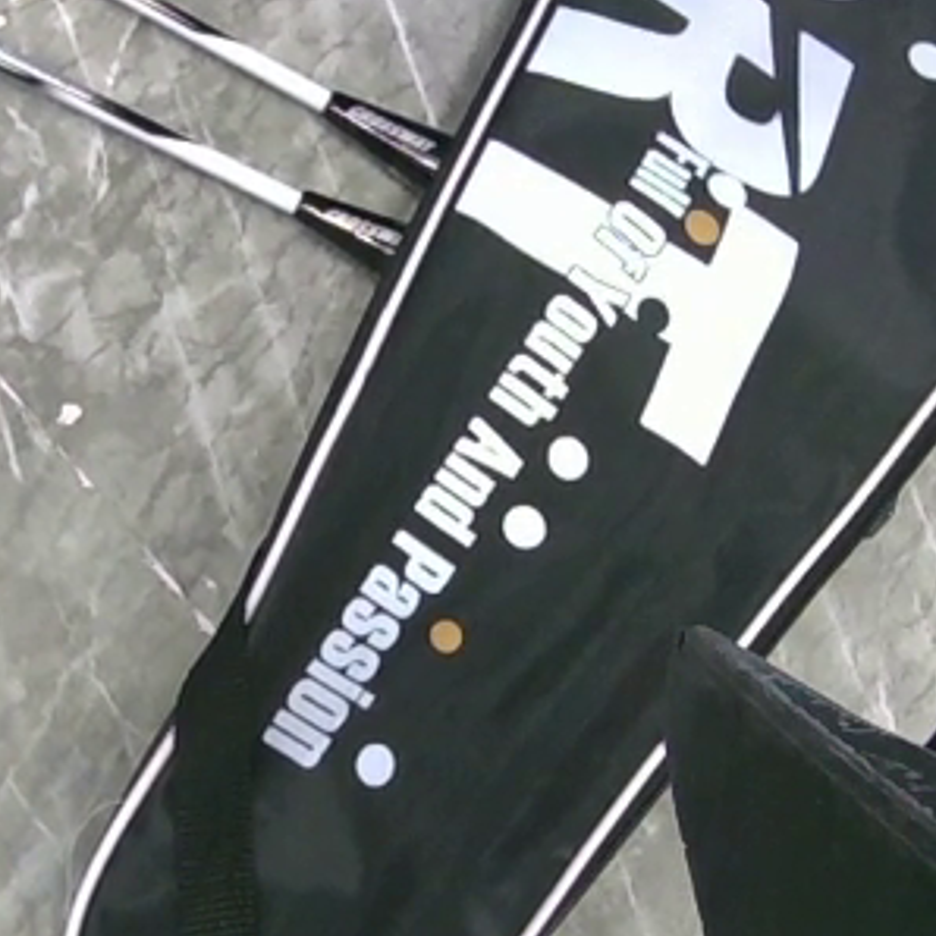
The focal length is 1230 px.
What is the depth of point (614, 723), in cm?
33.5
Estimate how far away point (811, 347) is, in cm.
37.4
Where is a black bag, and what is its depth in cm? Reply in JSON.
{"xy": [862, 20], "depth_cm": 42.8}
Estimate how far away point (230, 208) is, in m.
0.370
